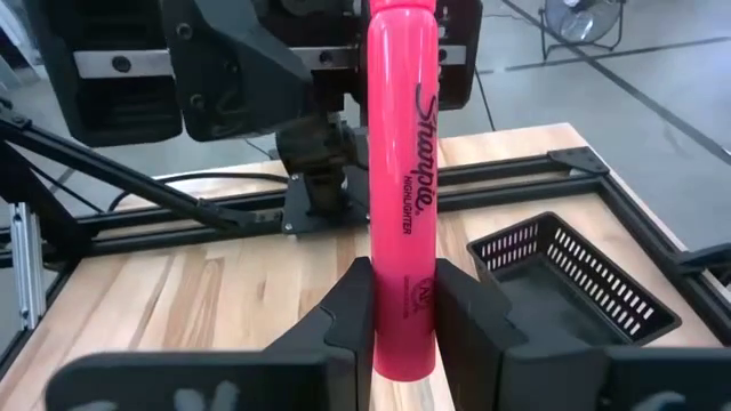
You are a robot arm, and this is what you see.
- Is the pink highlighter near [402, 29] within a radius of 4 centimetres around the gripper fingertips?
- No
